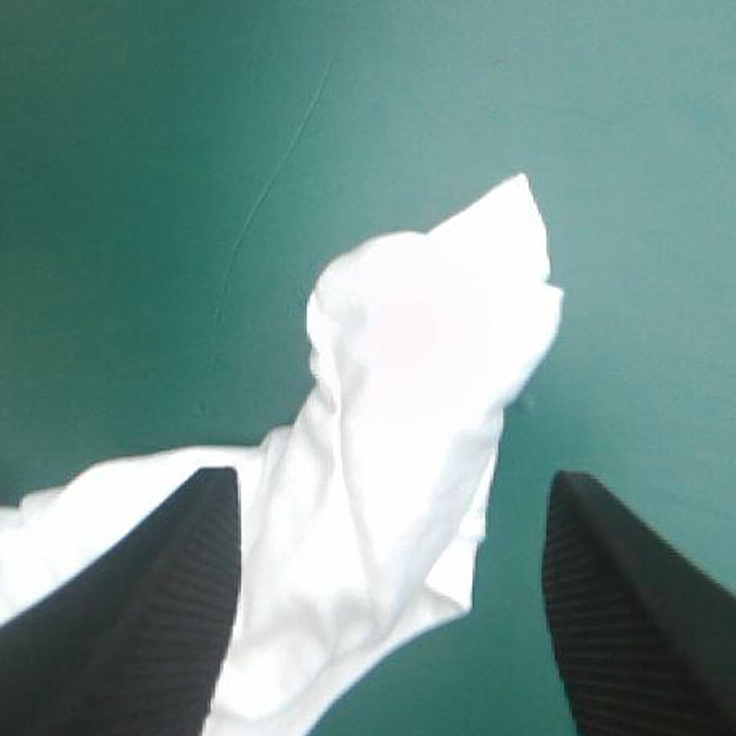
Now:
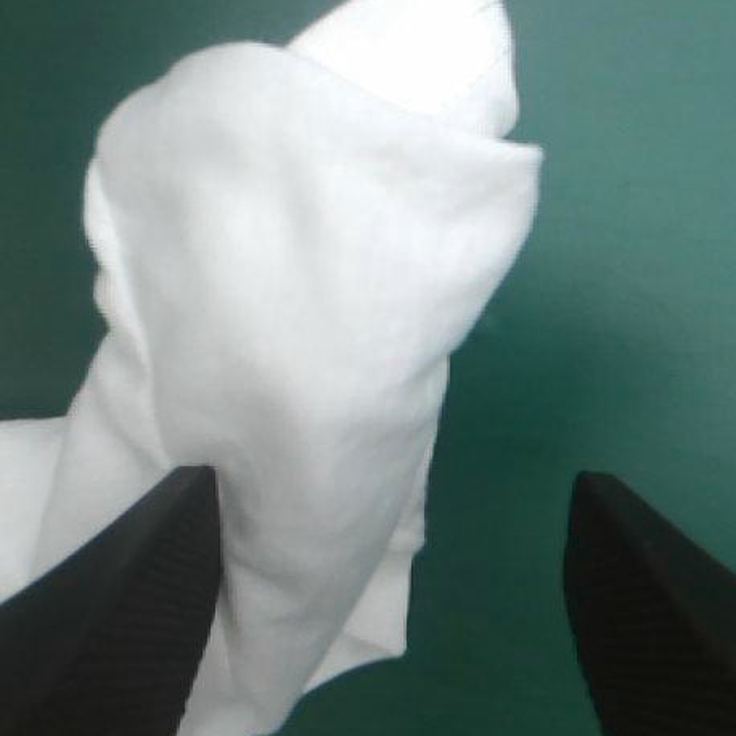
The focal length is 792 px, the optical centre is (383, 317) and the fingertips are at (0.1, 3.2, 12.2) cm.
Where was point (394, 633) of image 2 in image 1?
[464, 596]
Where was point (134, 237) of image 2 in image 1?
[336, 334]
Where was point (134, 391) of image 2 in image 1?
[327, 420]
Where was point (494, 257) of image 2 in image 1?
[533, 347]
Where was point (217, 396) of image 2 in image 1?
[376, 422]
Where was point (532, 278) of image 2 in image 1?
[557, 374]
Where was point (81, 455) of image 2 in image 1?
[292, 455]
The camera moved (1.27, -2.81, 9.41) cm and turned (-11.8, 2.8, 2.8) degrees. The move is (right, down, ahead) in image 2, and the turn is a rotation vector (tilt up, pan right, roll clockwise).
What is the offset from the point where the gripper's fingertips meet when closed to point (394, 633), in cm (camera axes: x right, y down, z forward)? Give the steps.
In image 1: (464, 596)
Lens distortion: small
With the camera's turn undone = (464, 596) rotated by (11.8, -2.8, -2.8) degrees = (431, 419)
Parallax in y = 419 − 633 = -214 px
Pixels from centre = 419 − 317 = 102 px
Depth = (focal length × move down − pixels from centre × move ahead) / parallax = (792 × (-2.81) − 102 × 9.41) / (-214) = (-2225.52 − 959.82) / (-214) = -3185.34 / (-214) = 14.9 cm
Right of the camera = (x − centre x) × depth / focal length = (394 − 383) × 14.9 / 792 = 0.2 cm
Down from the camera = (y − centre y) × depth / focal length = (633 − 317) × 14.9 / 792 = 5.9 cm
Offset = (right, down, depth) − fingertips = (0.2, 5.9, 14.9) − (0.1, 3.2, 12.2) = (0.1, 2.7, 2.7) cm
Is that point where the fingertips would close? no
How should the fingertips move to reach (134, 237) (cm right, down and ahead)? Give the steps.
In image 1: (336, 334)
Lens distortion: small
With the camera's turn undone = (336, 334) rotated by (11.8, -2.8, -2.8) degrees = (293, 172)
Parallax in x = 293 − 134 = 159 px
Pixels from centre = 293 − 383 = -90 px
Depth = (focal length × move right − pixels from centre × move ahead) / parallax = (792 × 1.27 − (-90) × 9.41) / 159 = (1005.84 − (-846.9)) / 159 = 1852.74 / 159 = 11.7 cm
Right of the camera = (x − centre x) × depth / focal length = (134 − 383) × 11.7 / 792 = -3.7 cm
Down from the camera = (y − centre y) × depth / focal length = (237 − 317) × 11.7 / 792 = -1.2 cm
Offset = (right, down, depth) − fingertips = (-3.7, -1.2, 11.7) − (0.1, 3.2, 12.2) = (-3.8, -4.4, -0.5) cm
Is that point where the fingertips would close? no
